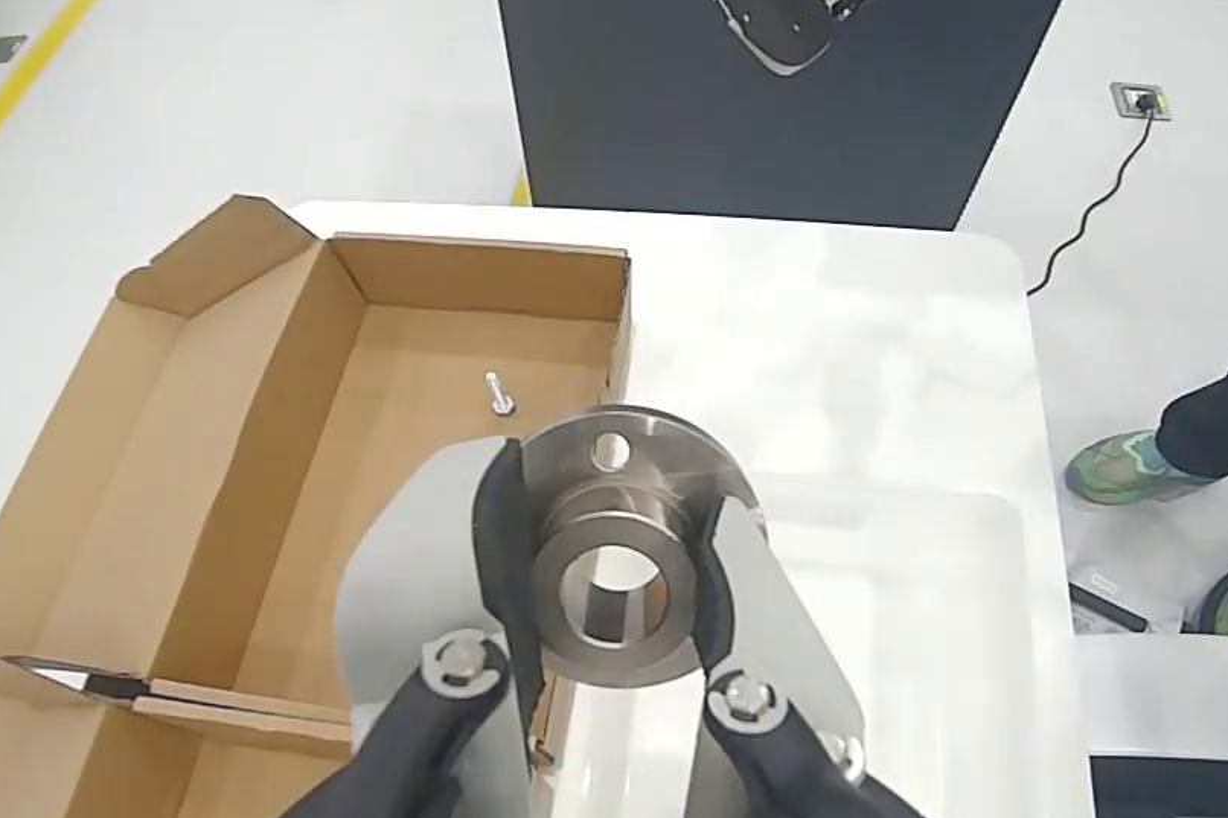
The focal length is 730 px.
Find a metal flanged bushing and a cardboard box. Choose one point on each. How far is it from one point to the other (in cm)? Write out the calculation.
Metal flanged bushing: pixel (625, 489), depth ~ 13.0 cm
Cardboard box: pixel (259, 383), depth ~ 44.8 cm
Offset across the image ~ 23.2 cm
Depth offset = 44.8 - 13.0 = 31.8 cm
Total distance = sqrt(offset across the image**2 + depth offset**2) = sqrt(23.2**2 + 31.8**2) = 39.4 cm
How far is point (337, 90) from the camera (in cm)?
176.3
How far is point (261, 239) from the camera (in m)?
0.510
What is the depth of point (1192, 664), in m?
0.748
